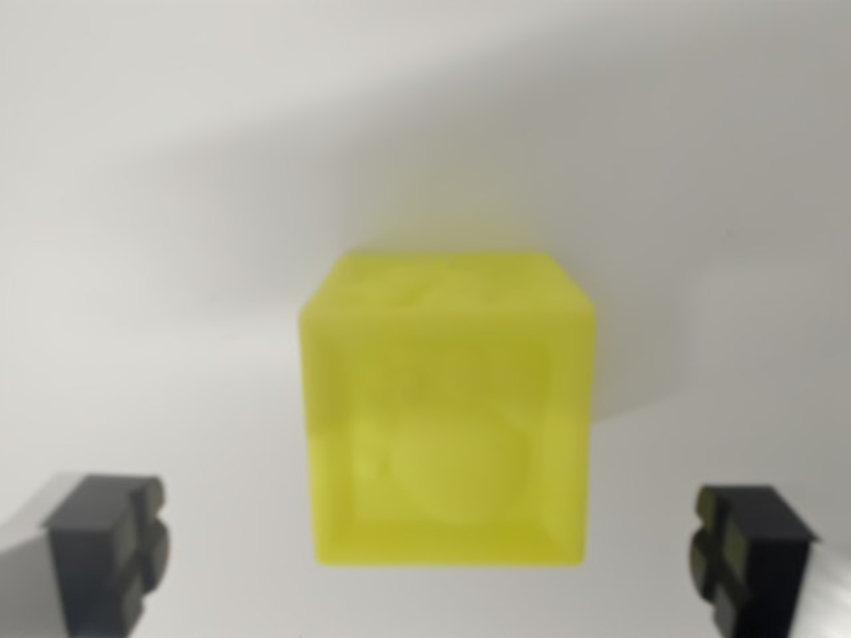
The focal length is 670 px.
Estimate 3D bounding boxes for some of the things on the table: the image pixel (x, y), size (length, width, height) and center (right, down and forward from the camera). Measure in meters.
1. yellow cube: [447, 395], [0.055, 0.053, 0.053], [0.005, 0.016, 0.154] m

